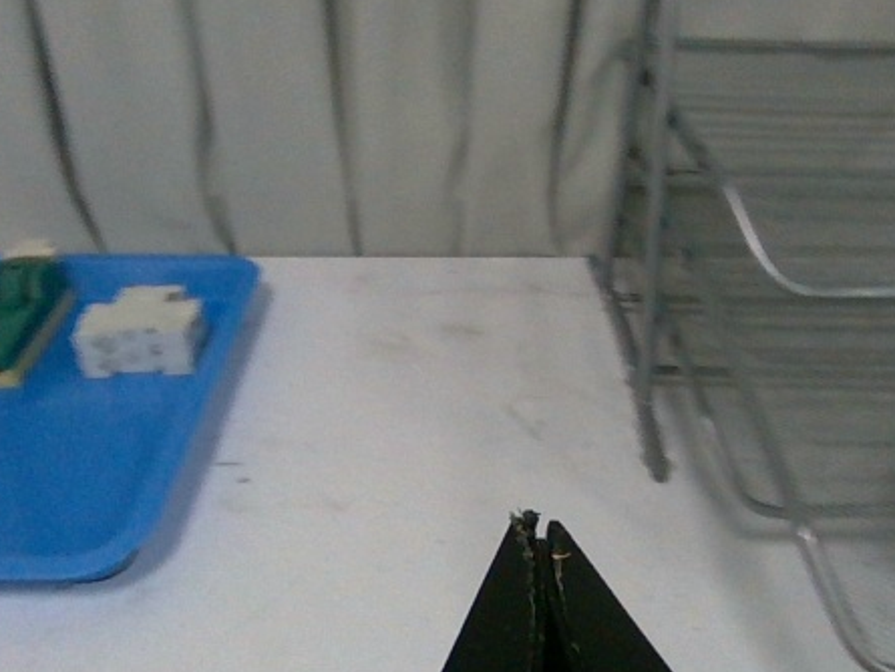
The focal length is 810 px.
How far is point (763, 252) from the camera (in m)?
0.341
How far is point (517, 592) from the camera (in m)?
0.083
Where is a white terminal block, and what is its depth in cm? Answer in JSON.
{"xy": [141, 332], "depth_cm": 55.0}
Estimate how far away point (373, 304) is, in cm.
65.7
